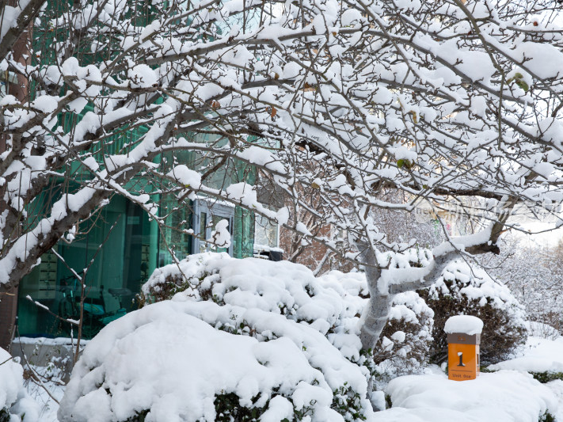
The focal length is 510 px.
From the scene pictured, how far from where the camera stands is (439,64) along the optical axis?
349cm

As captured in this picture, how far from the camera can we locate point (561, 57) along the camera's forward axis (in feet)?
6.74

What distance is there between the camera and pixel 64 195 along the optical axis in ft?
12.5

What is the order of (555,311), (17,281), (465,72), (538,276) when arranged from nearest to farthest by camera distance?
(465,72) < (17,281) < (555,311) < (538,276)

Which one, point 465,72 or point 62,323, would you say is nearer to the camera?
point 465,72

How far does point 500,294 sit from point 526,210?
5635 millimetres

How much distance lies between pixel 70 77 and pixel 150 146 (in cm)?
117

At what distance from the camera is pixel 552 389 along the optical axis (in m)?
8.90

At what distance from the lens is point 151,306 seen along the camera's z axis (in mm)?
3961

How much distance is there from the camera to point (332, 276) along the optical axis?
8.99 meters

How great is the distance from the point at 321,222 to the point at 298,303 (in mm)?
1065

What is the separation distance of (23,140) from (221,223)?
1.41 metres

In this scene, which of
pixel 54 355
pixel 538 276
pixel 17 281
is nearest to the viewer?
pixel 17 281

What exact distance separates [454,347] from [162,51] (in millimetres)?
5021

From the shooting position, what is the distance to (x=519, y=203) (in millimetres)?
5046

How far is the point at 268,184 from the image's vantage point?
7158 mm

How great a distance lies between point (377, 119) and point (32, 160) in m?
2.40

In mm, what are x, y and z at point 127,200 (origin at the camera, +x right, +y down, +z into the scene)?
(-3095, -206, 10263)

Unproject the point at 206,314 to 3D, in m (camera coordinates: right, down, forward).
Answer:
(-0.60, 0.83, 4.10)

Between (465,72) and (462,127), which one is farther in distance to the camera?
(462,127)

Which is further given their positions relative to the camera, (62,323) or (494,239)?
(62,323)

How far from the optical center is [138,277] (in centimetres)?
1027

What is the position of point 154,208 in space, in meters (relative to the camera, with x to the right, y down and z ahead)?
(-0.83, -0.02, 3.37)
